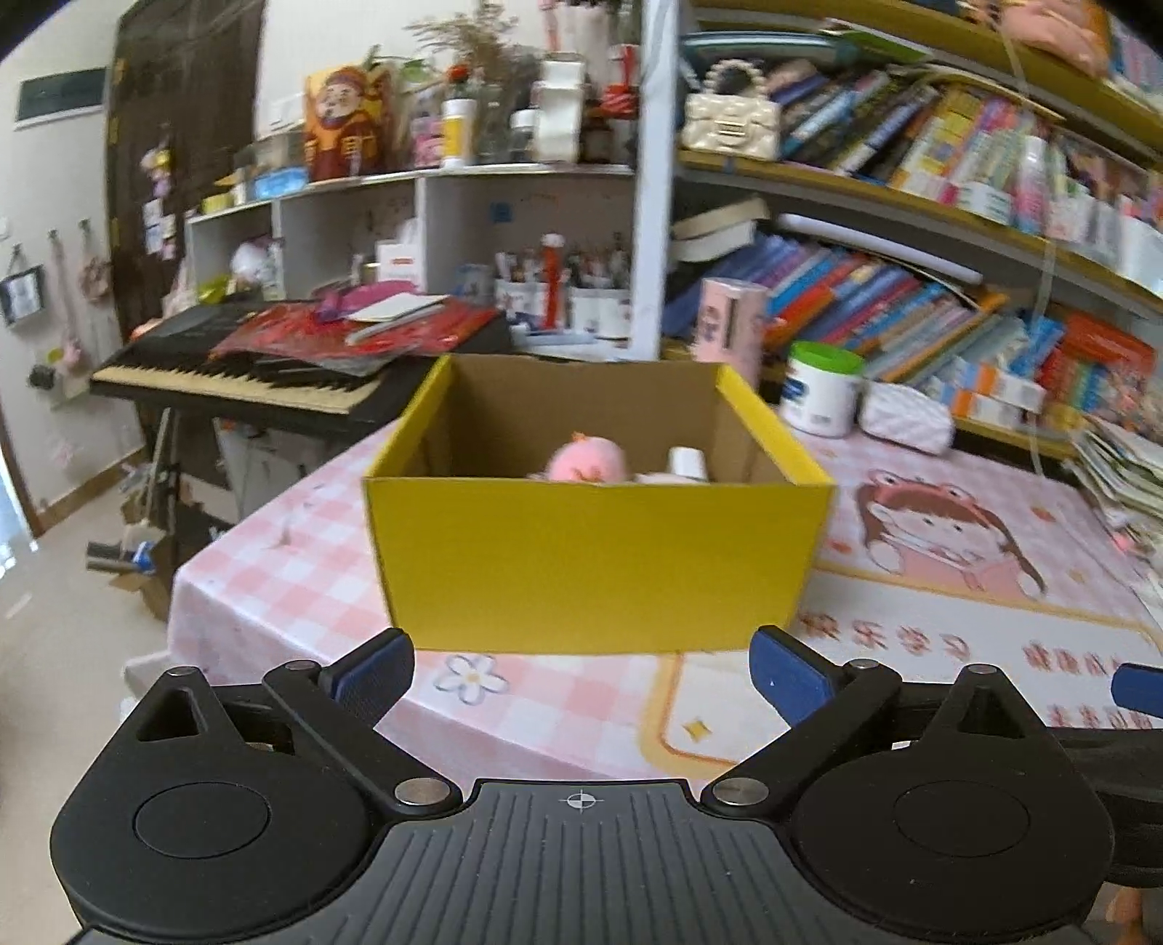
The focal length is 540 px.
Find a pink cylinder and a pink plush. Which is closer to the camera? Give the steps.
Pink cylinder: pixel (728, 333), depth ≈ 61.3 cm
Pink plush: pixel (591, 457), depth ≈ 35.1 cm
Depths: 35.1 < 61.3
Answer: pink plush
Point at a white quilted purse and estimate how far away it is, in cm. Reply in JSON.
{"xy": [741, 126], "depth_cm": 55.6}
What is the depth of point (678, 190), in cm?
71.6
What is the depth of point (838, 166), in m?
0.597
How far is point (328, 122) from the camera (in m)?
0.716
